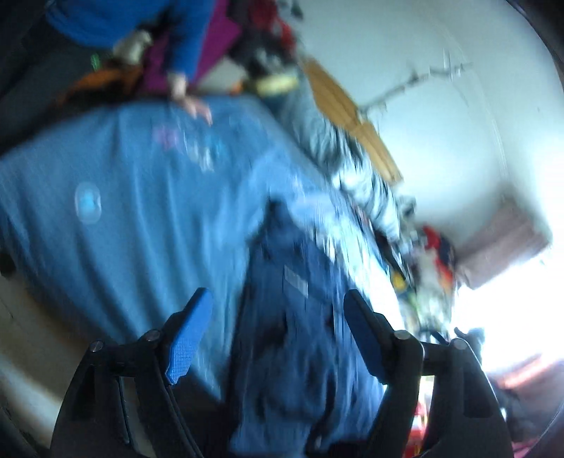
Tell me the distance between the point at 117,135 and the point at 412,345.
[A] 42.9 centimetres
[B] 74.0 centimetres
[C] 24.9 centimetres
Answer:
A
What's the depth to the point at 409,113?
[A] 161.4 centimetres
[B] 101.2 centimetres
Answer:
A
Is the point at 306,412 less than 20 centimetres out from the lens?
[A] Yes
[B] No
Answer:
B
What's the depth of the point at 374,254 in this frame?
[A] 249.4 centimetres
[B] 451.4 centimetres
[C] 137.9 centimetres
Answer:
C
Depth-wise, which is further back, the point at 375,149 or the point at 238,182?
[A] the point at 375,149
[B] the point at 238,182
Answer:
A
